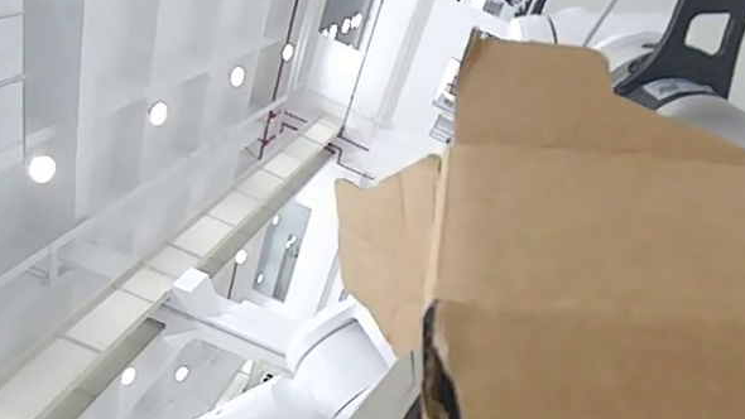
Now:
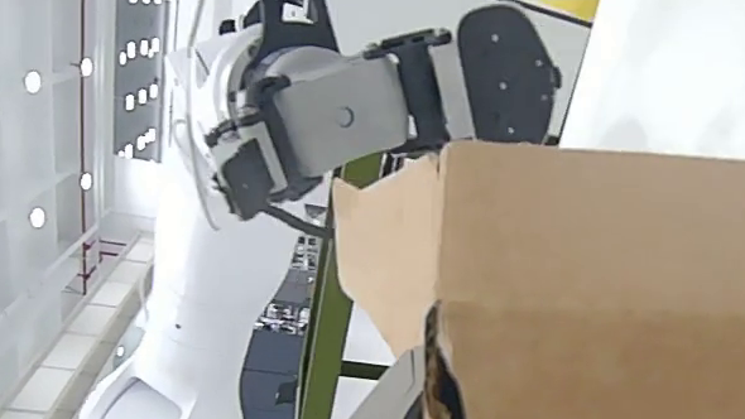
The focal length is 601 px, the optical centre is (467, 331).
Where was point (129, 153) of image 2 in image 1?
[332, 33]
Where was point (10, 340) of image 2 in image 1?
[188, 181]
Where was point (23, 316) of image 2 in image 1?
[204, 163]
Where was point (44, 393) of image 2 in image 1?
[203, 239]
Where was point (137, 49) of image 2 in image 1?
out of view
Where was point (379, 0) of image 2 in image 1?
out of view
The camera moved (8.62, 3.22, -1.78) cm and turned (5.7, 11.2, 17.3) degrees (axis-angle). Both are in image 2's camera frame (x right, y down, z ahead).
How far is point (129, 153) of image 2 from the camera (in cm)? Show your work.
Same point in image 1: (332, 33)
Lens distortion: small
Without the rotation = (332, 33) rotated by (-5.7, -11.2, -17.3) degrees = (132, 156)
Parallax in x = 132 − 129 = 3 px, too small to triangulate
Estimated depth ≈ 583.2 cm
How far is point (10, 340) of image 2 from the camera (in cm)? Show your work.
Same point in image 1: (188, 181)
Lens distortion: too large to triangulate
Estimated depth ≈ 508.5 cm
